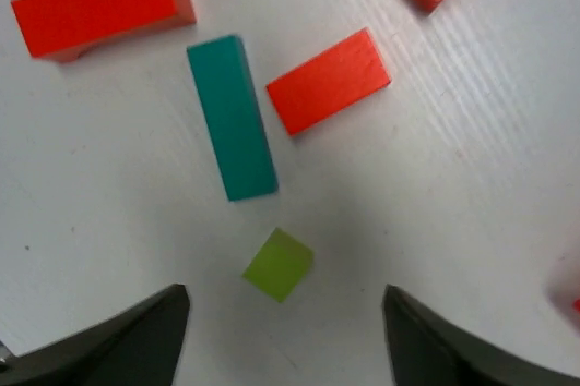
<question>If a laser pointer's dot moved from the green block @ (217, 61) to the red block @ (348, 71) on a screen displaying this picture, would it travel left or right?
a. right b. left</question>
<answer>a. right</answer>
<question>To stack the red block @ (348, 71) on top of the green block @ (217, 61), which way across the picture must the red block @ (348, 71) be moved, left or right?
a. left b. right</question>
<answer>a. left</answer>
